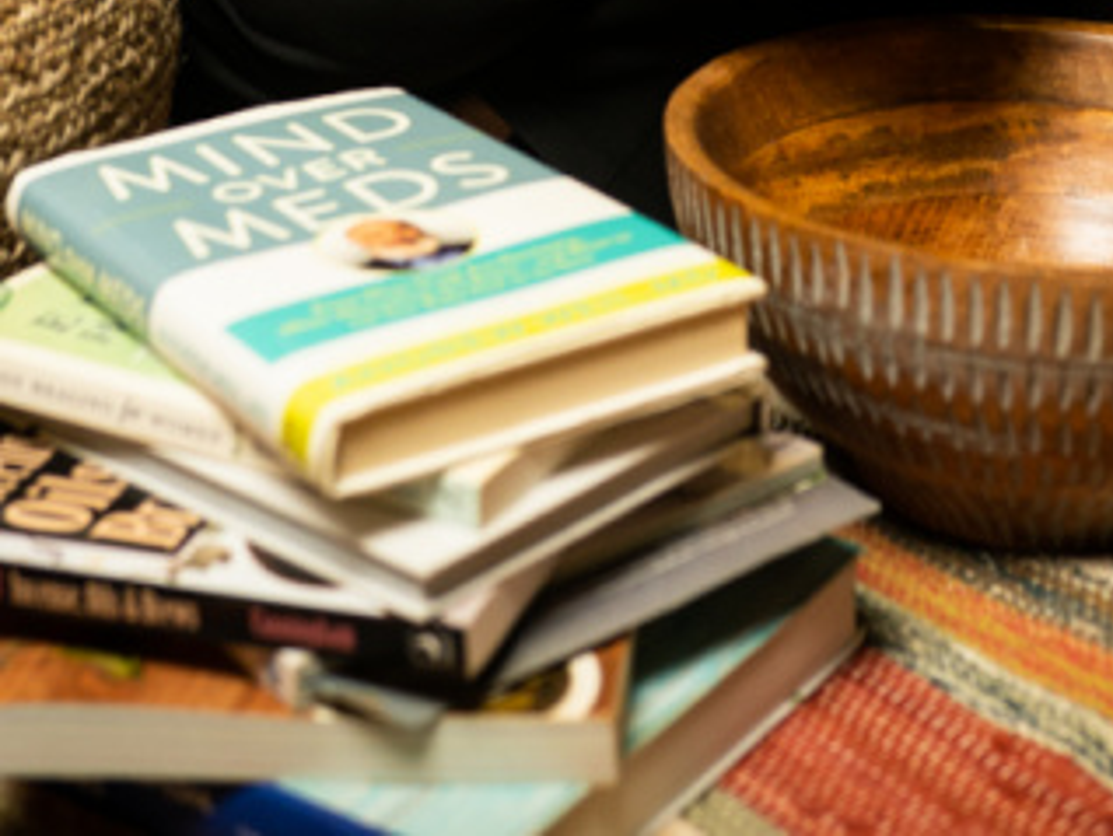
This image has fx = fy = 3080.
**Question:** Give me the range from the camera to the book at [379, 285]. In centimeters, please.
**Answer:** ~99.9 centimeters

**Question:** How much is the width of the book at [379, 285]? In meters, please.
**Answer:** ~0.130 meters

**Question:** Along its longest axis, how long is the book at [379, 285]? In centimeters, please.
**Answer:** ~24.7 centimeters

